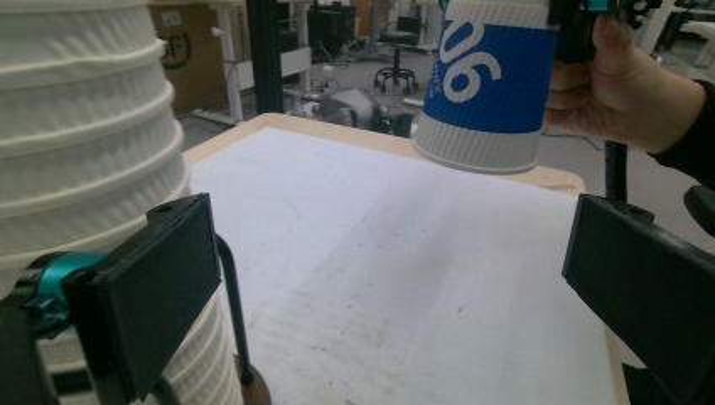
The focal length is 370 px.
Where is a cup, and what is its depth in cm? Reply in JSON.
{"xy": [478, 132], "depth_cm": 19.6}
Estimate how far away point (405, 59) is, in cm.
394.8
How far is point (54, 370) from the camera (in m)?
0.096
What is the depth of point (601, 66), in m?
0.250
